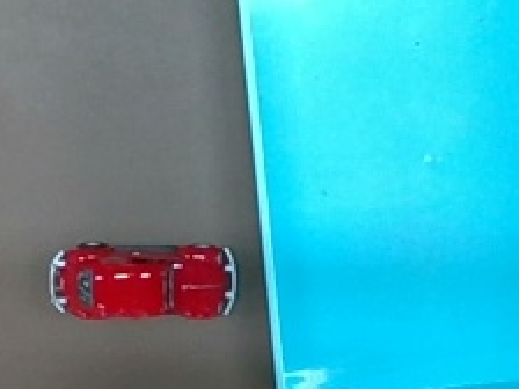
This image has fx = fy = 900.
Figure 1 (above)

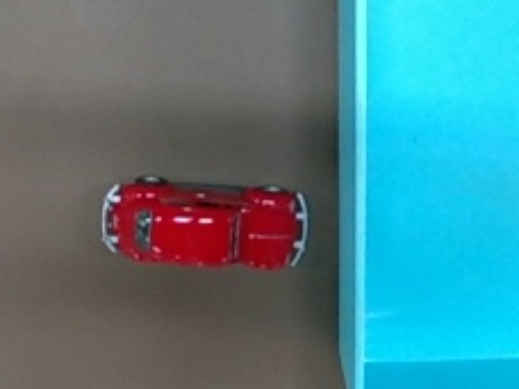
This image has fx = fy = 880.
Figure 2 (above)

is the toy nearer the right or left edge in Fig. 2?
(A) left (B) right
A
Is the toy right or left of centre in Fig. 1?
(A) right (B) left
B
